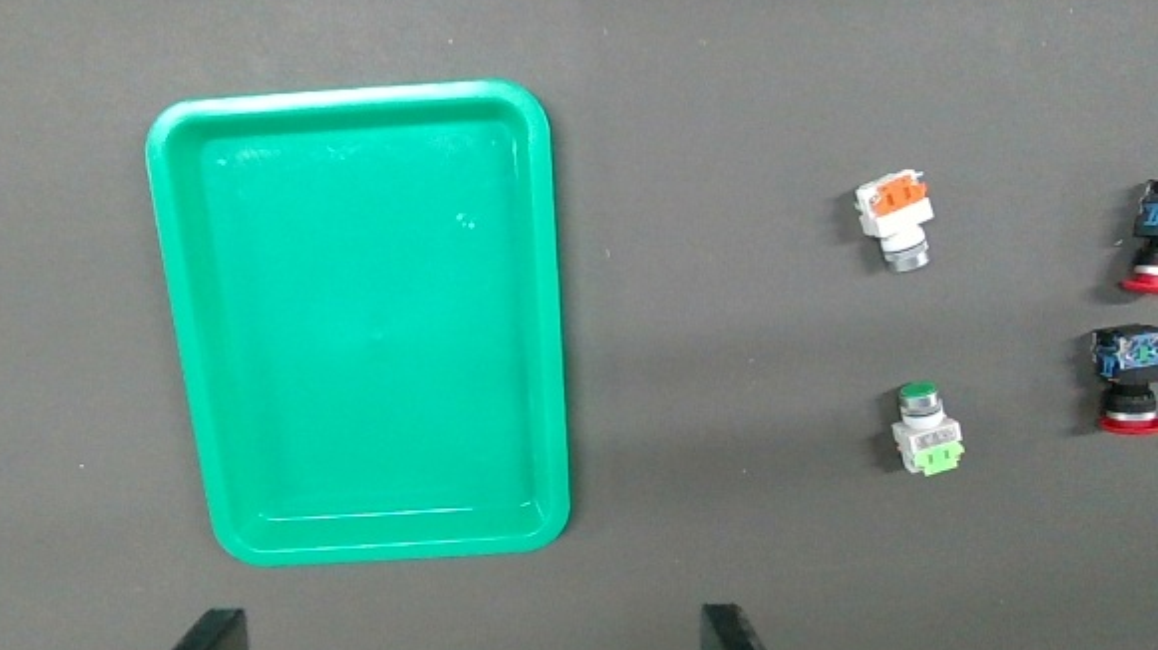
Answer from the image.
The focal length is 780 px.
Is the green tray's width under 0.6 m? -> Yep
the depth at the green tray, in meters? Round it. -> 0.55 m
